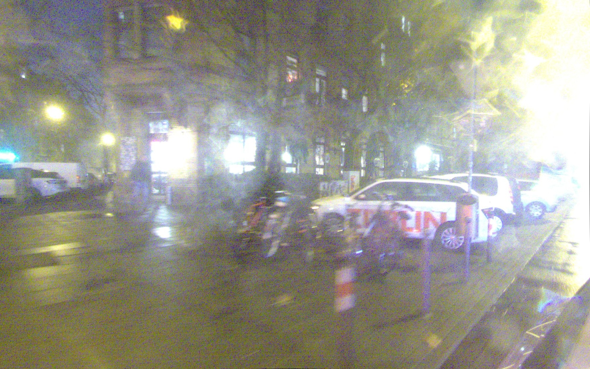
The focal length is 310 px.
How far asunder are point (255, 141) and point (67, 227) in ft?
18.4

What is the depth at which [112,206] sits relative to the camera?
11196 mm

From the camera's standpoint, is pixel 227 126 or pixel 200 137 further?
pixel 227 126

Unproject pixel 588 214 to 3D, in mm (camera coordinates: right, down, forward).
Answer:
(13006, 1393, 13334)

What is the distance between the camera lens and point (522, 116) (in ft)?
201

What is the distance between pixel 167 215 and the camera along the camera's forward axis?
9.12 metres

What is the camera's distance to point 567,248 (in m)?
6.71

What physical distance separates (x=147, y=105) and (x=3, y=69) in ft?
29.5

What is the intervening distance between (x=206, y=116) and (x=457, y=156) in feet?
103

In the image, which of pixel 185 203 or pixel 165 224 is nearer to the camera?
pixel 165 224

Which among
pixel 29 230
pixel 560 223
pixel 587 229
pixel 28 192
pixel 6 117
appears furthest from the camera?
pixel 6 117

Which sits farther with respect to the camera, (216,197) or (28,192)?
(28,192)

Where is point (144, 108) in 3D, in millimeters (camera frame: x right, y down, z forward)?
(-6023, -2861, 12575)

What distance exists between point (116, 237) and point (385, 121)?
2026 cm

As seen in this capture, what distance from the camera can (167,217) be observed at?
28.3 ft

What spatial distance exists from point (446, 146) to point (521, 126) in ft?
141

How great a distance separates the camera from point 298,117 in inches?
391

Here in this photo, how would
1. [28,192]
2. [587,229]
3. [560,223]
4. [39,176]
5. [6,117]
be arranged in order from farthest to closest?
[6,117] → [39,176] → [28,192] → [560,223] → [587,229]

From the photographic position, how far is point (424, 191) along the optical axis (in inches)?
256

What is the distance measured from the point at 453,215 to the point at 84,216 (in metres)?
9.65

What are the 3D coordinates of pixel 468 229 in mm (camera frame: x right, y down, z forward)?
(2928, 767, 5032)

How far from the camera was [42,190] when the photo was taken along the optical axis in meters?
13.4

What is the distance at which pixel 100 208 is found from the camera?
10.6 meters
